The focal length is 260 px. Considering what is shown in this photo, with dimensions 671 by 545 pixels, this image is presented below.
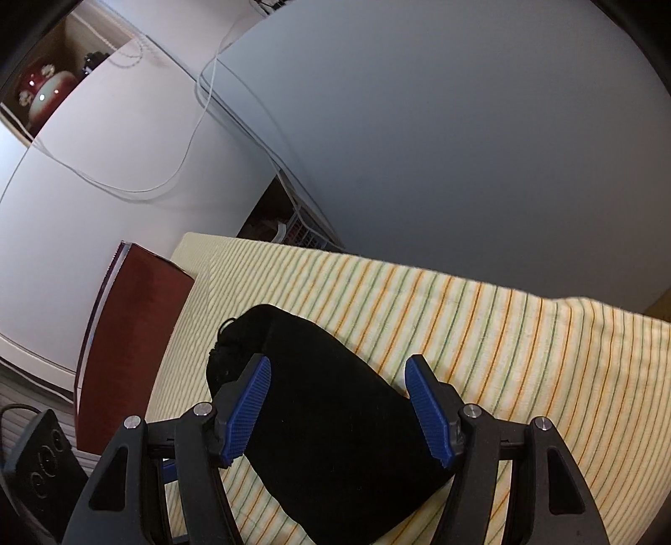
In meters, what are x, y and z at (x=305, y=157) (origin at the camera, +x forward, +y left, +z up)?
(0.492, 0.066, 0.283)

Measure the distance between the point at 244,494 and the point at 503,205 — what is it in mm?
505

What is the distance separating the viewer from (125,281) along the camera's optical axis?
221 mm

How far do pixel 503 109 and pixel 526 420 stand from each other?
329mm

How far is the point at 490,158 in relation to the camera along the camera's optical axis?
291 mm

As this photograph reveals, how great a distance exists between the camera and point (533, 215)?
33.1 cm

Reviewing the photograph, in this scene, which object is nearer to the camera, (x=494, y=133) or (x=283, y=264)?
(x=283, y=264)

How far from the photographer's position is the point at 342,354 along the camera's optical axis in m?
0.128

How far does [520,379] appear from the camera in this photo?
0.095m

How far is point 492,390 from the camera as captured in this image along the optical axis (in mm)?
100

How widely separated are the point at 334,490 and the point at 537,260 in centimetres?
54.4

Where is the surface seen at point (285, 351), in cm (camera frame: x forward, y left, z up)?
(13.3, 2.7, -3.2)

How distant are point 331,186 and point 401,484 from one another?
575 millimetres

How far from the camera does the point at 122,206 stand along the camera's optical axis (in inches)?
12.47

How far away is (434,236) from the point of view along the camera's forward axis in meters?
0.550

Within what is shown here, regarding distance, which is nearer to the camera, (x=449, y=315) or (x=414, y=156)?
(x=449, y=315)
